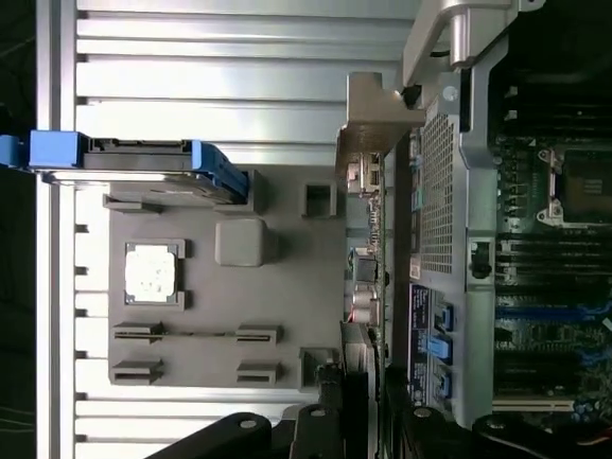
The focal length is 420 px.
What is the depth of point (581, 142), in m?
0.37
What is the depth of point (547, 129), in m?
0.37
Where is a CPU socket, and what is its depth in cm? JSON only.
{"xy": [592, 179], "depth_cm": 37.3}
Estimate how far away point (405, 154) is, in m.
0.37
